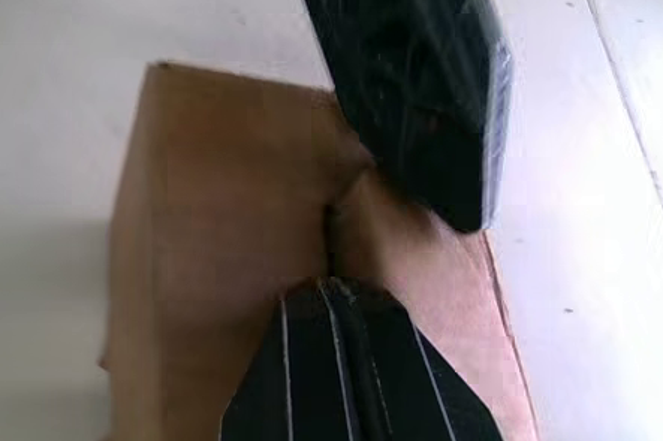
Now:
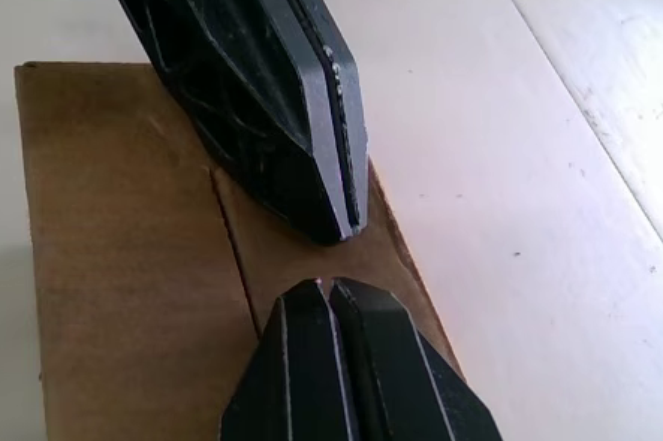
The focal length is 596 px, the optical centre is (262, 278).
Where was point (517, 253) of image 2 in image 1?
[568, 305]
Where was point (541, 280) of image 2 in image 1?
[586, 335]
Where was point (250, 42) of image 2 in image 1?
moved
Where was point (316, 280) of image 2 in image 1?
moved
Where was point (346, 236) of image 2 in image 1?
moved
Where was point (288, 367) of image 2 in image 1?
on the gripper
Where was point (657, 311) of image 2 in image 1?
out of view
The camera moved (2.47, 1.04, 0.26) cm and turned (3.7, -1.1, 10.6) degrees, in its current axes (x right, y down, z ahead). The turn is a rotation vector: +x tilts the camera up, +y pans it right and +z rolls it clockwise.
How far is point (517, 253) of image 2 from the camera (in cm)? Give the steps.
Same point in image 1: (568, 305)
Lens distortion: small
With the camera's turn undone = (568, 305) rotated by (-3.7, 1.1, -10.6) degrees = (586, 285)
Parallax in x = 586 - 517 = 69 px
Pixels from centre = 586 - 262 = 324 px
Depth = (focal length * move right - pixels from centre * move ahead) / parallax = (596 * 2.47 - 324 * 0.26) / 69 = (1472.12 - 84.24) / 69 = 1387.88 / 69 = 20.1 cm
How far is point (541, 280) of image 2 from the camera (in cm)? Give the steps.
Same point in image 1: (586, 335)
Lens distortion: small
With the camera's turn undone = (586, 335) rotated by (-3.7, 1.1, -10.6) degrees = (611, 312)
Parallax in x = 611 - 541 = 70 px
Pixels from centre = 611 - 262 = 349 px
Depth = (focal length * move right - pixels from centre * move ahead) / parallax = (596 * 2.47 - 349 * 0.26) / 70 = (1472.12 - 90.74) / 70 = 1381.38 / 70 = 19.7 cm
